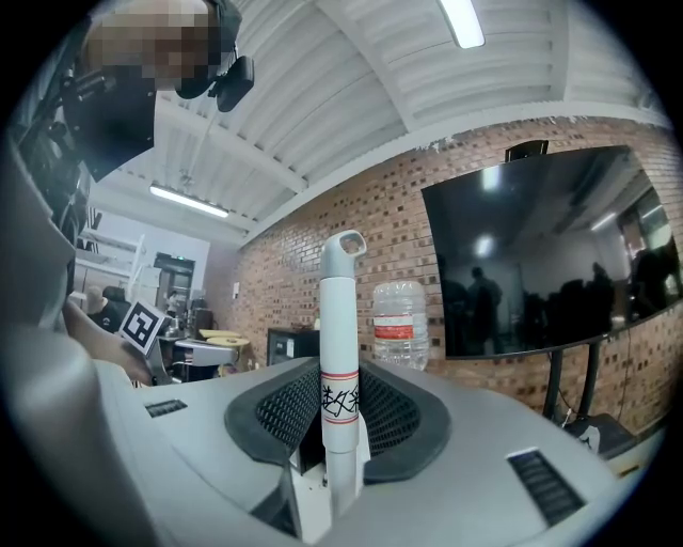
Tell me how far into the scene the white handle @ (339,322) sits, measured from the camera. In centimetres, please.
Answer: 8.5 cm
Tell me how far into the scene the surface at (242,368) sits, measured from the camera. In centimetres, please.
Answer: 217.2 cm
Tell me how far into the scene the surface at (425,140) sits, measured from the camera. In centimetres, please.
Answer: 110.3 cm
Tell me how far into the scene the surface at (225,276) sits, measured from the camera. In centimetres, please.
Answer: 365.6 cm
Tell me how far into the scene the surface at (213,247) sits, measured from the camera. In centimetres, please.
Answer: 481.1 cm
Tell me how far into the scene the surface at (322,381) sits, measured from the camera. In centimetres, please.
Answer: 8.2 cm
